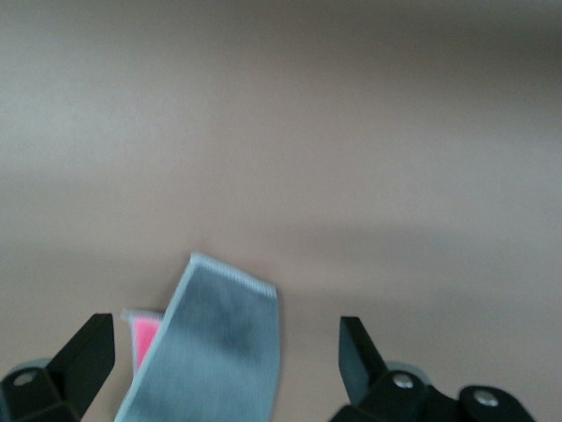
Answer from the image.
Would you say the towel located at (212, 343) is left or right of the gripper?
left

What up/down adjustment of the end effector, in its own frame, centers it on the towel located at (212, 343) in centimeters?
9.2 down

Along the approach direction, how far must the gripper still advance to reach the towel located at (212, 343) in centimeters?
15.2

